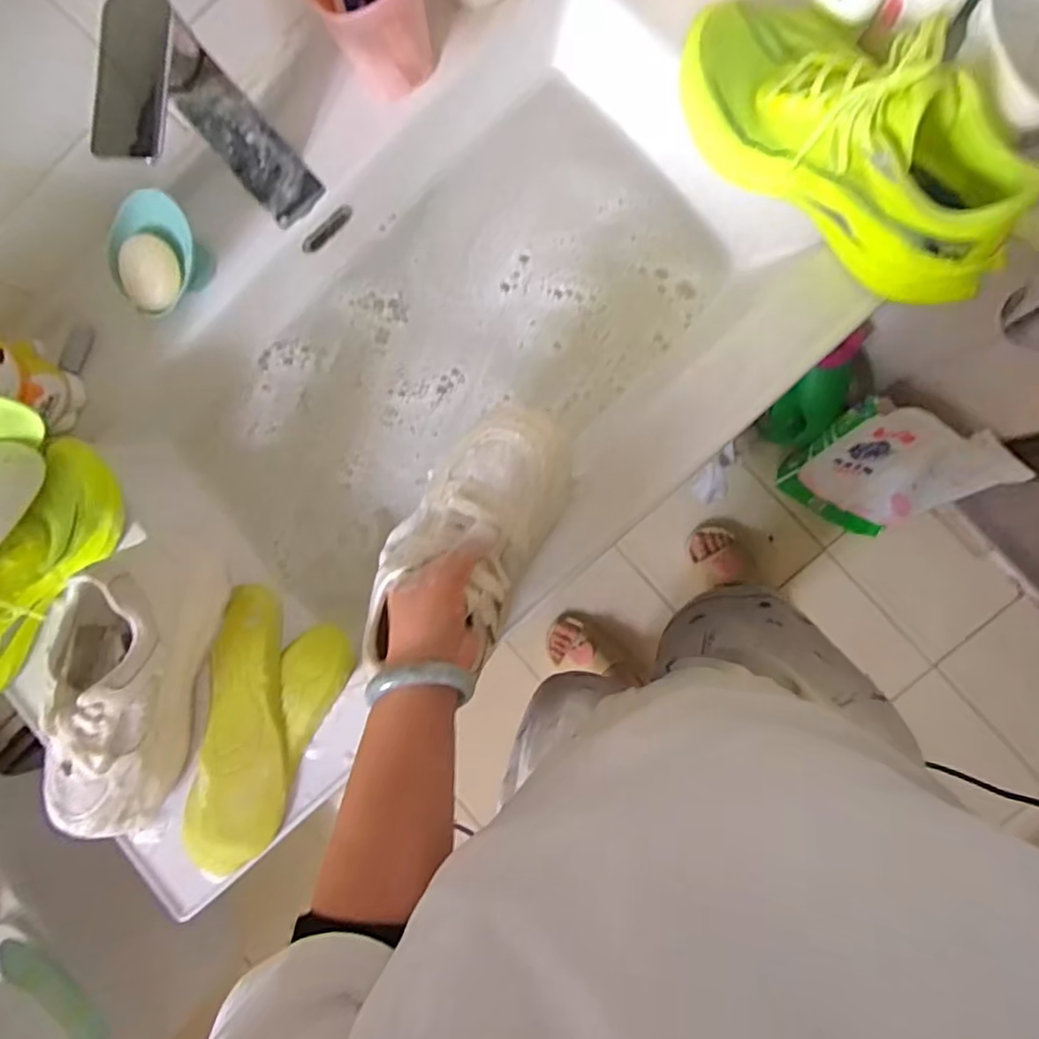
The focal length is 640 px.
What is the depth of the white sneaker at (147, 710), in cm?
51.4
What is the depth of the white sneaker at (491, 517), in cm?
48.2
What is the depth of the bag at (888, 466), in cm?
109.8
